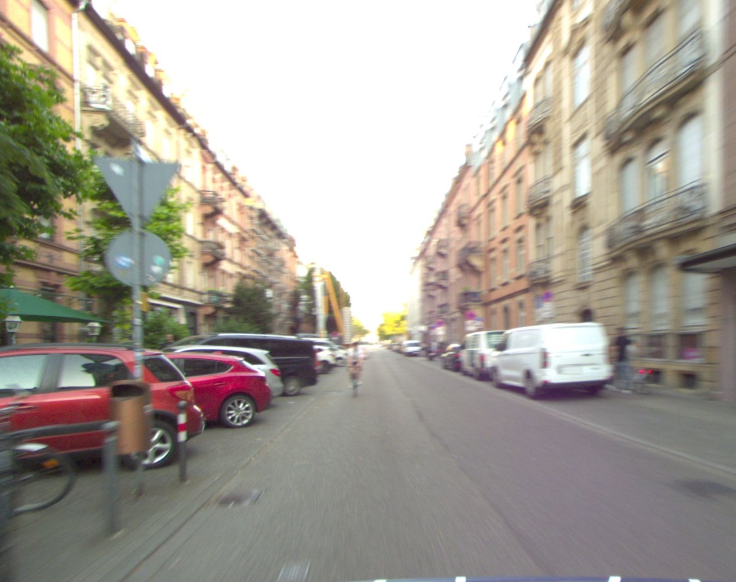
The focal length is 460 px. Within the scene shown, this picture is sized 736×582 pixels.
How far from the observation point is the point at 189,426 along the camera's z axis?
644cm

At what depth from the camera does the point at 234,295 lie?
38.3m

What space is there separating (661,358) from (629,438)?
6.22 metres

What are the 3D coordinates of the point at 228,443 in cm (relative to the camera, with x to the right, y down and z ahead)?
(-237, 273, 848)

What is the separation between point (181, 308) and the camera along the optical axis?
3203 centimetres

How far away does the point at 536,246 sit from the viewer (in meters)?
21.7

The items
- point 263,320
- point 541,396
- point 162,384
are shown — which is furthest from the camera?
point 263,320

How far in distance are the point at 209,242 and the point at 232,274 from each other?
8.03 m

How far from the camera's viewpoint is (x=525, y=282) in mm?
23170

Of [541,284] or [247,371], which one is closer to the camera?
[247,371]

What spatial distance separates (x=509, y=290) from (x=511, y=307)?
1.07 m

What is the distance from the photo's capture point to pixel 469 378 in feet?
63.3

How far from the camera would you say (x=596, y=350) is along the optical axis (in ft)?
34.0

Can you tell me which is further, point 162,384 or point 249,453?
point 249,453

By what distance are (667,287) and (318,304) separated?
54.5m

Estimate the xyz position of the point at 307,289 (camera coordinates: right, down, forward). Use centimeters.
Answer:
(-736, 6, 6531)

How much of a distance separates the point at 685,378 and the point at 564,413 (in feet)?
13.4

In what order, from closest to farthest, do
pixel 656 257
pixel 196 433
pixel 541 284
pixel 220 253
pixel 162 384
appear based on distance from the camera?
pixel 196 433 → pixel 162 384 → pixel 656 257 → pixel 541 284 → pixel 220 253

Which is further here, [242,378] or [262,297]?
[262,297]

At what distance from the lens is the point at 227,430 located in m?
9.10

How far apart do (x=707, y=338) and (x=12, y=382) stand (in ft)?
40.7

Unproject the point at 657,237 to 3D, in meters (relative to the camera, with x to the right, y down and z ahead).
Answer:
(7.57, -1.47, 10.92)

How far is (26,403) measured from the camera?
6.94m
